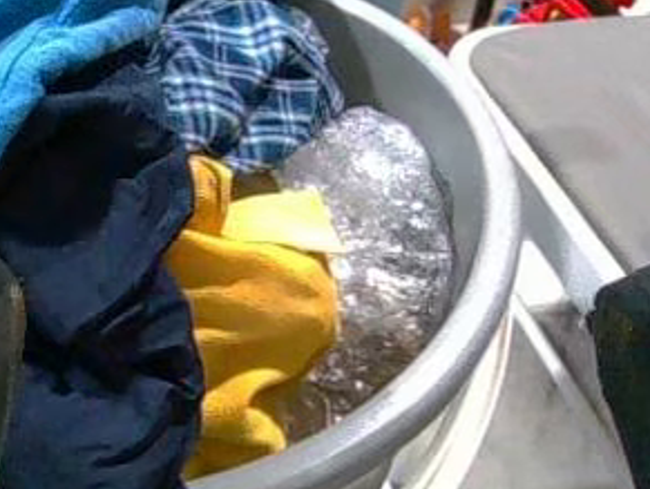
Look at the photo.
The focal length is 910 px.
Work out how far the surface at x=325, y=126 is from the camera's viewpoint. (in centimeters) Answer in JSON. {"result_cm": 40.0}
How far is the surface at x=325, y=126 from the surface at x=255, y=315 (centimeters)? Answer in JSON. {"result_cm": 13.4}
Camera-to-surface at x=255, y=315 range (centimeters)? Answer in JSON. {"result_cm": 29.1}
Distance from camera: which is greater, the surface at x=77, y=240 or the surface at x=385, y=425? Answer in JSON. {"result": "surface at x=385, y=425"}
distance from camera to the surface at x=392, y=27 (centimeters)? Answer in JSON. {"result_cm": 45.7}
What's nearer the camera in this picture, the surface at x=36, y=92 or the surface at x=539, y=423? Answer in JSON. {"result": "surface at x=36, y=92"}
I'm wondering how far the surface at x=539, y=423 is from the surface at x=77, y=240. (in centimeters) Answer in JSON. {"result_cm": 88.2}
